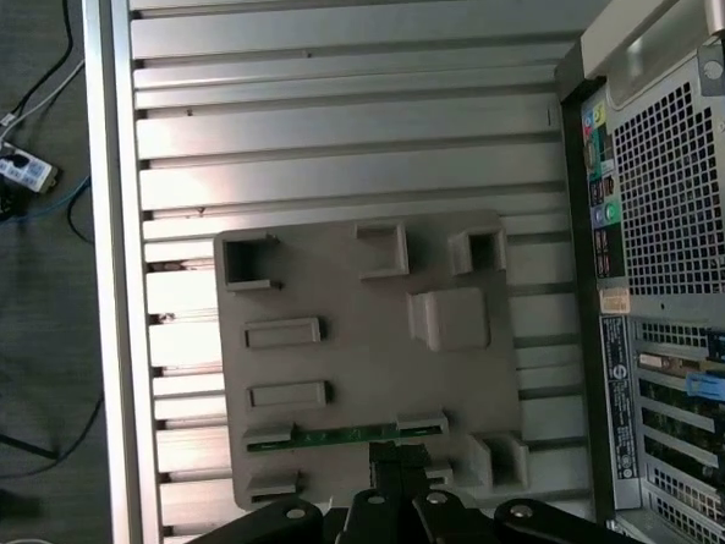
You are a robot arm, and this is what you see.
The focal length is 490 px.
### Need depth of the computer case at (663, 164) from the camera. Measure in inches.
The computer case at (663, 164) sits about 10.8 in away.

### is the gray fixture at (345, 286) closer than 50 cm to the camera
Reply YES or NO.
YES

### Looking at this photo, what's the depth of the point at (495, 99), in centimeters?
It's about 38.1 cm away.

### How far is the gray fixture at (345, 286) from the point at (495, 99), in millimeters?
Around 189 mm, point to point.

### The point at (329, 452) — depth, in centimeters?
35.6 cm or so.

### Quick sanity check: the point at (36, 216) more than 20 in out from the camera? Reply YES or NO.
YES

